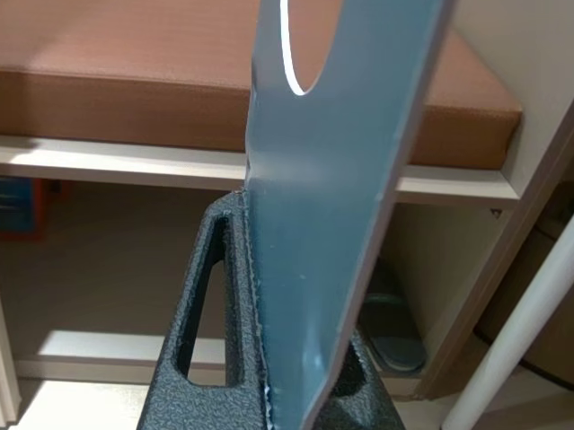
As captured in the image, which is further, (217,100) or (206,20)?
(206,20)

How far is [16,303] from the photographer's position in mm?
931

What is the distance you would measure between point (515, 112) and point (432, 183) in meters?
0.128

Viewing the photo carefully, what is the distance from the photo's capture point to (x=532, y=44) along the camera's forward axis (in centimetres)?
76.7

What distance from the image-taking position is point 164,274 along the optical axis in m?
1.062

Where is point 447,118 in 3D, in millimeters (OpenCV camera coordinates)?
(191, -117, 752)

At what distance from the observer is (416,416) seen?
0.987 metres

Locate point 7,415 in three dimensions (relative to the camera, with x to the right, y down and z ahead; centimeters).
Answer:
(-41.9, 30.2, 80.3)

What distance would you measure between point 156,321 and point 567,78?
0.681m

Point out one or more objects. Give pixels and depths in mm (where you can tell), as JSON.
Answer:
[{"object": "brown cushion", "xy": [120, 38], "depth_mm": 729}, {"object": "sign", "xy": [334, 154]}]

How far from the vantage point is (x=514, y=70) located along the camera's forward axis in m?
0.801

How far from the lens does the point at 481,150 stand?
31.02 inches

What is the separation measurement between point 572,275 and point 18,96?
2.267ft

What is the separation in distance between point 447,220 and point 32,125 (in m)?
0.622

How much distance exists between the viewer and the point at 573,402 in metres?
1.093

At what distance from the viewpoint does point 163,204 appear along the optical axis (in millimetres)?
1206

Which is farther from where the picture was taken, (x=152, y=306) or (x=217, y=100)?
(x=152, y=306)

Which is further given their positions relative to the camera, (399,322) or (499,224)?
(399,322)
